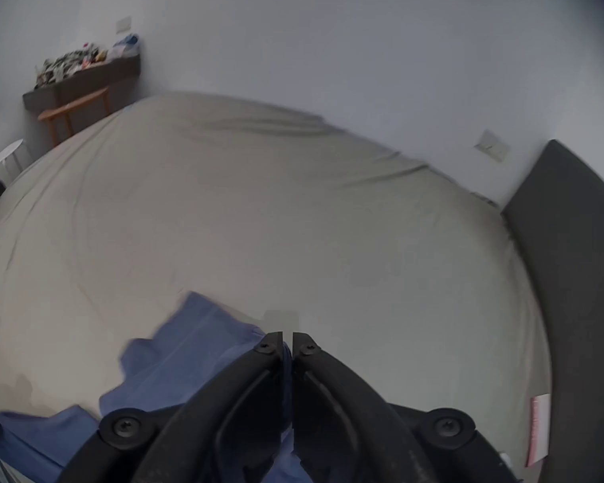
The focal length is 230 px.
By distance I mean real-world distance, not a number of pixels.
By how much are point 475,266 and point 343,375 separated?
72.2 cm

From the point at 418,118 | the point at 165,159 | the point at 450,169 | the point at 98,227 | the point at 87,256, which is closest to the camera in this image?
the point at 87,256

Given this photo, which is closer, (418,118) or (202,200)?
(202,200)

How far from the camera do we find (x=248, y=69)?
2.818ft

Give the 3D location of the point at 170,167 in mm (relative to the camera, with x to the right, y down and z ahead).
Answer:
(-373, -212, 551)

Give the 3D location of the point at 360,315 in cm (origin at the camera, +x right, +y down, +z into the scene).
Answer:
(10.9, 13.4, 39.3)

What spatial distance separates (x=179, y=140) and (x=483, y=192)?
136.8 centimetres

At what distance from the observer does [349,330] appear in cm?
36.8

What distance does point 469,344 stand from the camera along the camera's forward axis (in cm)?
38.9

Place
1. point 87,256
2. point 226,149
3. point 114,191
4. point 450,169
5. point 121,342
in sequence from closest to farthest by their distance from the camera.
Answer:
point 121,342 → point 87,256 → point 114,191 → point 226,149 → point 450,169

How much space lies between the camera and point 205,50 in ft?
2.661

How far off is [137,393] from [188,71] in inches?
55.28

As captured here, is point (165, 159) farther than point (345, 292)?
Yes

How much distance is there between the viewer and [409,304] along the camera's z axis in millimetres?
430

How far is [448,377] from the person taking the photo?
0.333 meters

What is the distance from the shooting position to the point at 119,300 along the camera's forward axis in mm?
296

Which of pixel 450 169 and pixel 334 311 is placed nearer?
pixel 334 311

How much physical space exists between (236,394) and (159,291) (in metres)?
0.352

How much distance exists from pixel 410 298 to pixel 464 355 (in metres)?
0.186

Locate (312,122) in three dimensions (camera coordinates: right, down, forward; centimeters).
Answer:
(5.5, -56.2, 97.4)

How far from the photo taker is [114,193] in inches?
17.40

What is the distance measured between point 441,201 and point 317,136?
0.566 metres

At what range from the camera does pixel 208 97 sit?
1.006m
